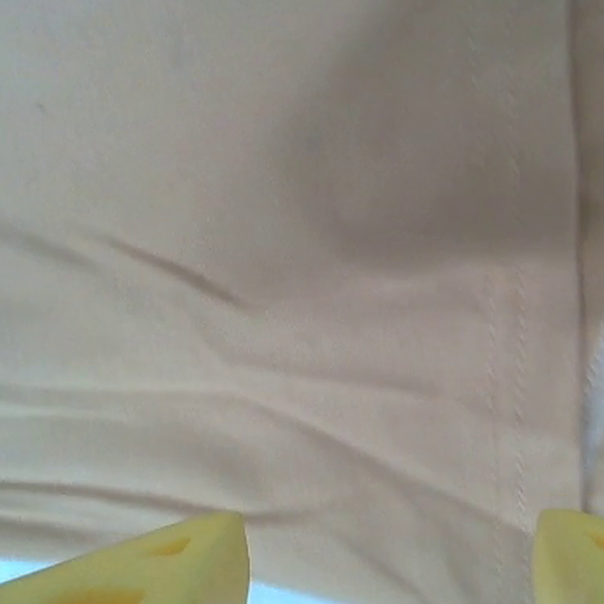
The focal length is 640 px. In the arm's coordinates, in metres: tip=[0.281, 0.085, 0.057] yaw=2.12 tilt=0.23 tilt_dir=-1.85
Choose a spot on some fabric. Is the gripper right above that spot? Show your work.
Fabric: at (252, 203)
Spot straight below the gripper: (422, 399)
Offset right in the picture ≈ -0.035 m
Offset up in the picture ≈ 0.042 m
Picture right, in the arm's axes = (cos(yaw), sin(yaw)) = (cos(2.12), sin(2.12)) = (-0.522, 0.853)
Picture up, in the arm's axes = (-sin(yaw), cos(yaw)) = (-0.853, -0.522)
Move = offset right · picture right + offset up · picture up = -0.035 · (-0.522, 0.853) + 0.042 · (-0.853, -0.522) = (-0.018, -0.052) m
Target = tip + move = (0.281, 0.085) + (-0.018, -0.052) = (0.263, 0.033) m
Length of the move = √((-0.018)² + (-0.052)²) = 0.055 m
Lined up (within 0.02 m)? 0.055 ≥ 0.02, so no
